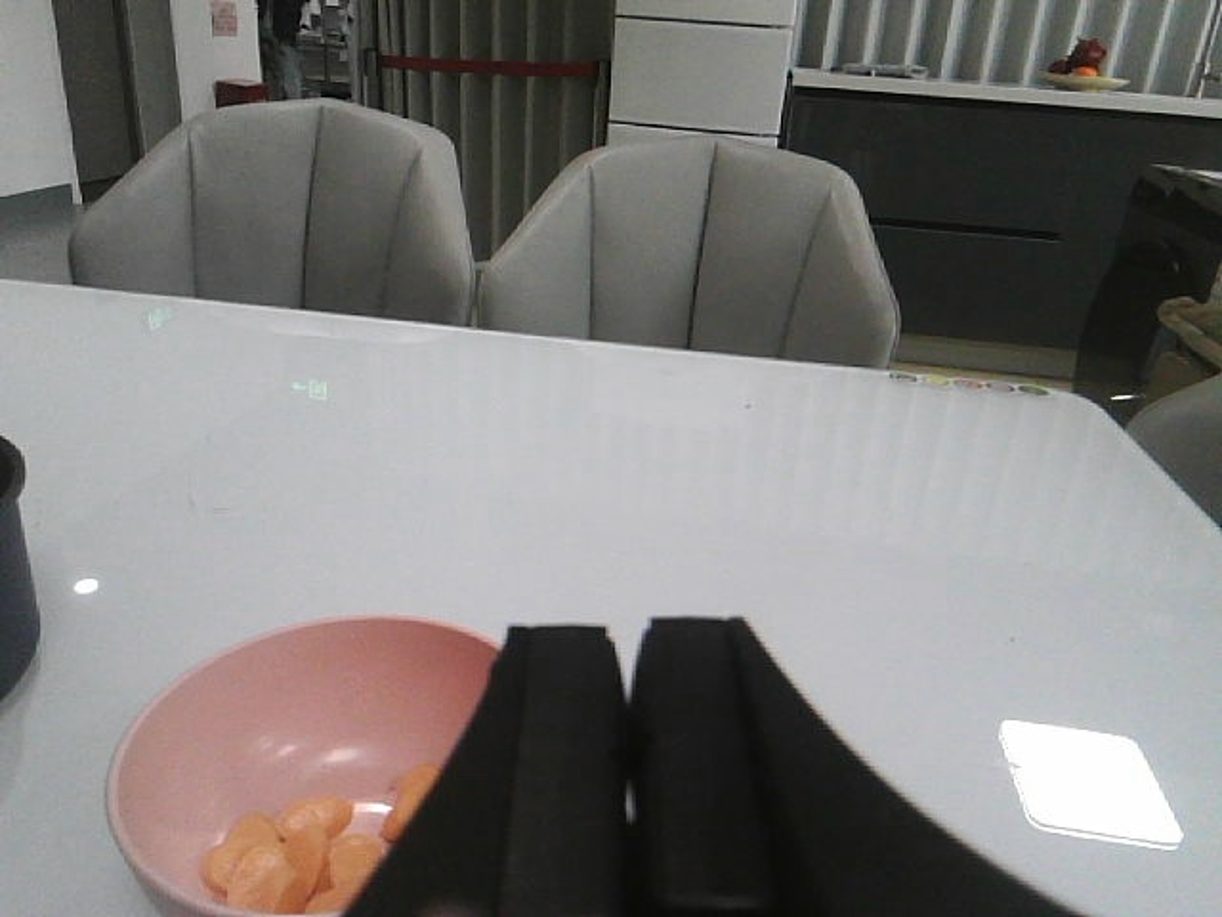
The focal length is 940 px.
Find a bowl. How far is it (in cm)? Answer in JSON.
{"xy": [325, 707], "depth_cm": 35.9}
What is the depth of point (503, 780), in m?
0.084
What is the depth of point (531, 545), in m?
0.535
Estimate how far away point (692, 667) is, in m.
0.104
